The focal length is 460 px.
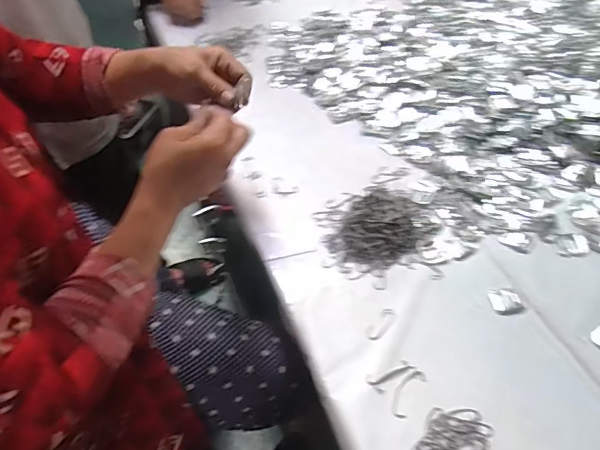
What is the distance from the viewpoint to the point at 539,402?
0.45 meters

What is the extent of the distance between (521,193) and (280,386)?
0.42m

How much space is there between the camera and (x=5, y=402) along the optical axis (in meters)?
0.28

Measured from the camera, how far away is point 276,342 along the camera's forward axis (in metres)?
0.64

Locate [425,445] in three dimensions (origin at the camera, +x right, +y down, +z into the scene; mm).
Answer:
(117, 205, 426)

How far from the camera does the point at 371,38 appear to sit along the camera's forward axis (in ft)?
2.94

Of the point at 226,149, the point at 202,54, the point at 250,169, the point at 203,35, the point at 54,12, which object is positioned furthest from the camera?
the point at 203,35

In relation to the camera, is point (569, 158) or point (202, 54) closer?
point (202, 54)

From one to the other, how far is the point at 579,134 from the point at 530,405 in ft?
1.43

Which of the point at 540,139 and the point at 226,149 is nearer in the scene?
the point at 226,149

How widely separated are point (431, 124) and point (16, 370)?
2.073 ft

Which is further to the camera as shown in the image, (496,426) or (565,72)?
(565,72)

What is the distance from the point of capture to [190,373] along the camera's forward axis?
550mm

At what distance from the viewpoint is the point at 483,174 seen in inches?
25.52

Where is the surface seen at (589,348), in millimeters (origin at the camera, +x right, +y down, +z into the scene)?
(311, 132, 494)

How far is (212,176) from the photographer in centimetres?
43.4

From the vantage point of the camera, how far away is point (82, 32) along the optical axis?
79.9 centimetres

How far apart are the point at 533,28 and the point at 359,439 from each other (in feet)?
2.71

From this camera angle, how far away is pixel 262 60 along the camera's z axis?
87.6 centimetres

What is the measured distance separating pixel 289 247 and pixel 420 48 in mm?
524

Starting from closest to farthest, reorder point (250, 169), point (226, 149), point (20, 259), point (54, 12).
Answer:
point (20, 259) < point (226, 149) < point (250, 169) < point (54, 12)

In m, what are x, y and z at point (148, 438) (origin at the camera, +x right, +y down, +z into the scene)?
(-0.180, 0.253, 0.539)

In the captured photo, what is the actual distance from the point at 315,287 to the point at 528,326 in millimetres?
237
